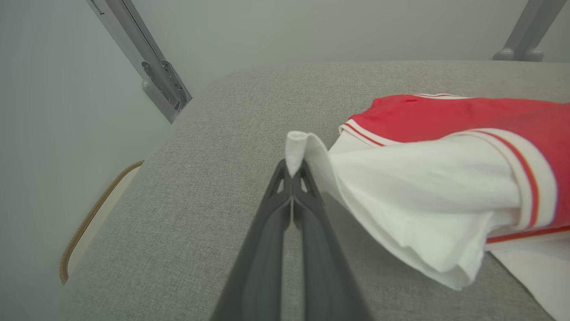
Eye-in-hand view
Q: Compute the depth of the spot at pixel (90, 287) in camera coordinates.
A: ~179 mm
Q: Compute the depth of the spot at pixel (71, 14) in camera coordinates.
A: ~437 mm
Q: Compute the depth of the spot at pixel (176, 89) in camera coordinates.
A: ~801 mm
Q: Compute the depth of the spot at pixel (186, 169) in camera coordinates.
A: ~236 mm
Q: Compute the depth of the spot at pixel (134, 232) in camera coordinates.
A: ~202 mm
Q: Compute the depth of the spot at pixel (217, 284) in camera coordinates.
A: ~156 mm
